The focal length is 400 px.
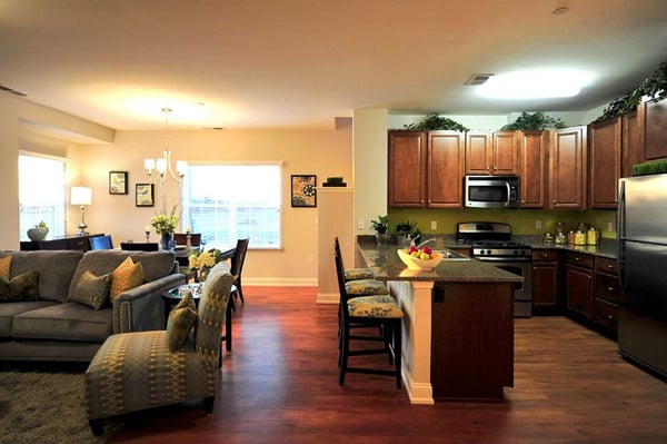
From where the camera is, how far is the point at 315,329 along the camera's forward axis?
4.40 meters

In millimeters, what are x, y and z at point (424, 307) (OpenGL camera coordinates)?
(622, -588, -2777)

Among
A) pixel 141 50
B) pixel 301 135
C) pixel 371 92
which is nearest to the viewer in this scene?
pixel 141 50

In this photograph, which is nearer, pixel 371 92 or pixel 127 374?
pixel 127 374

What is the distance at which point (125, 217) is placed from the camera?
696cm

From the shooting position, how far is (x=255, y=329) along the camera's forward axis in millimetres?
4406

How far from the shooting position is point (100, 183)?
22.8ft

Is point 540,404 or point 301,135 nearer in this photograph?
point 540,404

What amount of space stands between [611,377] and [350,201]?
3.44m

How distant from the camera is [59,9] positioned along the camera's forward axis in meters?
2.67

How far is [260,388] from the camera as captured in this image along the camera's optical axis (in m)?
2.99

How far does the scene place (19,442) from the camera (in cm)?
228

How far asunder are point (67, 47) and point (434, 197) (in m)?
4.20

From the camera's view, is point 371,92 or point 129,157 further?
point 129,157

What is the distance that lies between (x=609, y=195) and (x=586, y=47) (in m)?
2.01

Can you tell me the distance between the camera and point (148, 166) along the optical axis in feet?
17.2

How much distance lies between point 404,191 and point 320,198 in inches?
44.8

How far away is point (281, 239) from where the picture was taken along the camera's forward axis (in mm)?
6867

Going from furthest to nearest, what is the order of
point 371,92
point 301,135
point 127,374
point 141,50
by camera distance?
1. point 301,135
2. point 371,92
3. point 141,50
4. point 127,374

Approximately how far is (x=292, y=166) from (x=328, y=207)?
5.22ft

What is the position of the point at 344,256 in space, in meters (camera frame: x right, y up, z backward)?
(0.15, -0.48, -5.60)

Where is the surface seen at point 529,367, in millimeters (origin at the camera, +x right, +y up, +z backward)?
(1663, -1234, -3426)

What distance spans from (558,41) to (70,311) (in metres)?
4.48
